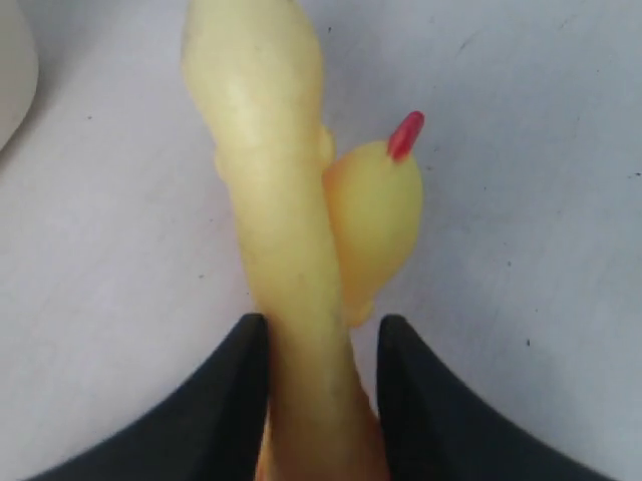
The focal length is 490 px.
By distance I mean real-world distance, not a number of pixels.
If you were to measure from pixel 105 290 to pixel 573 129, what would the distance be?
0.20 m

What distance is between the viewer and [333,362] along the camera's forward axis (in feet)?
0.36

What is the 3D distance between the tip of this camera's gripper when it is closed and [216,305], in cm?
7.2

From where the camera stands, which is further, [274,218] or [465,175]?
[465,175]

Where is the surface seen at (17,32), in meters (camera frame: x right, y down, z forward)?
(-0.106, -0.065, 0.175)

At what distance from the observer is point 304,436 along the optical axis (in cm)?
10.6

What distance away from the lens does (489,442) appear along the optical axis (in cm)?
6.8

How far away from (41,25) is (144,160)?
76mm

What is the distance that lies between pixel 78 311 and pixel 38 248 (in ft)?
0.09

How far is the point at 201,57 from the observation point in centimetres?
11.5

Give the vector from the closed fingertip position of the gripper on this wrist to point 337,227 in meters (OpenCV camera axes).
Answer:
(0.003, -0.029, 0.005)

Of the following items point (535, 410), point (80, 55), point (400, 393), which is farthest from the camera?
point (80, 55)

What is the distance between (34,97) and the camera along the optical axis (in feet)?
0.65

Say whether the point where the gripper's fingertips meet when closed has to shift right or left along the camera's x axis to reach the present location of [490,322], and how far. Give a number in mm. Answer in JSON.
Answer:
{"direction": "right", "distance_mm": 63}

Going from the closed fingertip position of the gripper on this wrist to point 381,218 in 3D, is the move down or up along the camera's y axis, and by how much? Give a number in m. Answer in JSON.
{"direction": "up", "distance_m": 0.032}

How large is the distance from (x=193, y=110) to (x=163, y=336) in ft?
0.30

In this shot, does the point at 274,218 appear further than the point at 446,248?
No

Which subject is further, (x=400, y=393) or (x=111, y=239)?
(x=111, y=239)

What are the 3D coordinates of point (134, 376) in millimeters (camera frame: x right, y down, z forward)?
(-63, 54, 169)

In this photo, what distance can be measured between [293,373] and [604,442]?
5.42 inches

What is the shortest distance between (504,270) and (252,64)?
134 millimetres

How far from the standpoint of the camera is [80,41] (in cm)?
20.8

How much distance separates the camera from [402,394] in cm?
10.3

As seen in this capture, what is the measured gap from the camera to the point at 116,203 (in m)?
0.19

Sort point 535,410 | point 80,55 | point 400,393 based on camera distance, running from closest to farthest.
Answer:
1. point 400,393
2. point 535,410
3. point 80,55

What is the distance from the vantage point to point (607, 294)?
0.652 ft

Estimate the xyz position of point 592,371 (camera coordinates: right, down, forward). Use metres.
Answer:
(0.102, 0.058, 0.188)
